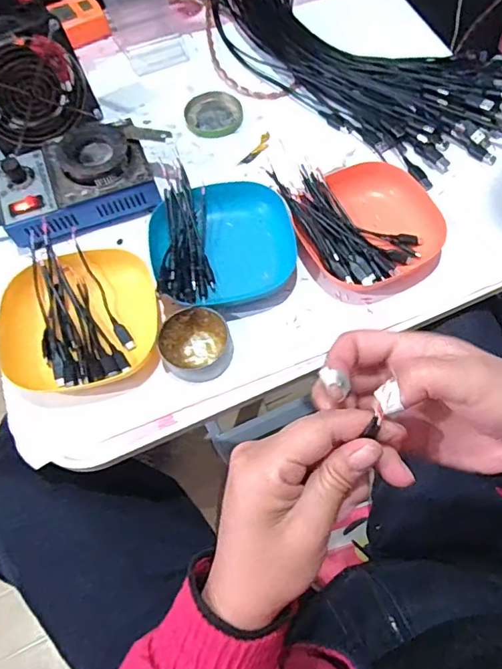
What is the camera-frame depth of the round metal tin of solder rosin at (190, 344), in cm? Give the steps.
Edge pixels: (157, 344), (232, 344)
Actual size across the view ≈ 6.9 cm
Size in the image = 232 - 157 = 75 px
Focal length ≈ 510 px
Distance = focal length × actual size / size in the image = 510 × 6.9 / 75 = 46.9 cm
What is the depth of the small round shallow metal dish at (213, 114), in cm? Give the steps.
Edge pixels: (184, 114), (243, 114)
Actual size across the view ≈ 7.0 cm
Size in the image = 243 - 184 = 59 px
Distance = focal length × actual size / size in the image = 510 × 7.0 / 59 = 60.5 cm
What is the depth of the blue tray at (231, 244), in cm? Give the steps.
Edge pixels: (148, 245), (297, 245)
Actual size across the view ≈ 15.0 cm
Size in the image = 297 - 148 = 149 px
Distance = focal length × actual size / size in the image = 510 × 15.0 / 149 = 51.3 cm
